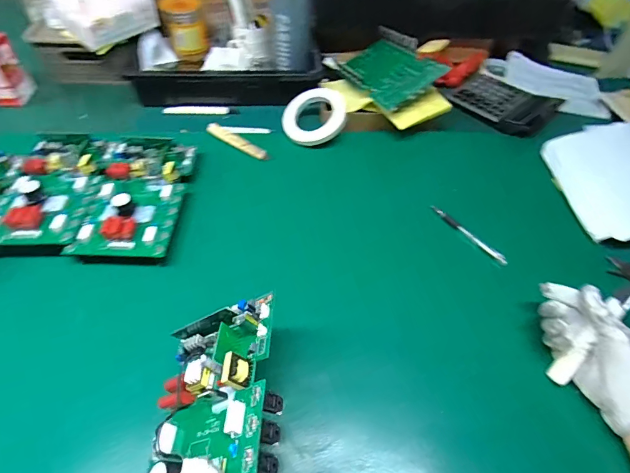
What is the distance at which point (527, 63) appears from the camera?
922 mm

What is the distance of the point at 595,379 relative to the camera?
0.395m

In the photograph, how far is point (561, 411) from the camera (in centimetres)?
41.0

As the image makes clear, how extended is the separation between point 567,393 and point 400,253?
0.874 ft

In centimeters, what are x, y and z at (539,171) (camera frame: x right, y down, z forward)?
(40.3, -11.7, 66.5)

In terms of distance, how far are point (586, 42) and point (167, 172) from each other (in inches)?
53.16

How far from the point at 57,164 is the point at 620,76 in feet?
4.253

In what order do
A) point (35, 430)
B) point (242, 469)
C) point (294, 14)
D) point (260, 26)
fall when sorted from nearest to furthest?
point (242, 469)
point (35, 430)
point (294, 14)
point (260, 26)

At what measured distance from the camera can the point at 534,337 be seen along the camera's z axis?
0.443 meters

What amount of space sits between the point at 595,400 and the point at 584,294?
4.47 inches

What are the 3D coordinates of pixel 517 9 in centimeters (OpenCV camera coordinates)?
(55.7, -62.6, 102.1)

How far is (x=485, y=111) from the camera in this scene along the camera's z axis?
30.04 inches

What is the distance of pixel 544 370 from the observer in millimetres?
430

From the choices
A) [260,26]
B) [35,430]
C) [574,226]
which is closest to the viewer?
[35,430]

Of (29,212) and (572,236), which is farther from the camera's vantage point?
(572,236)

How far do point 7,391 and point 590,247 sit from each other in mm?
783

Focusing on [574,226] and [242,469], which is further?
[574,226]

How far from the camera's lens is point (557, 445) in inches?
15.83

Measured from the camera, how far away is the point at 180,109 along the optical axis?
28.59 inches

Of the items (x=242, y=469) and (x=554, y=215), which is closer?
(x=242, y=469)

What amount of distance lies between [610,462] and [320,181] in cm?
51.9

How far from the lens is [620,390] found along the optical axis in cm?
37.6

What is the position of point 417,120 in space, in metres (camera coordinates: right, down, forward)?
(0.181, -0.205, 0.657)
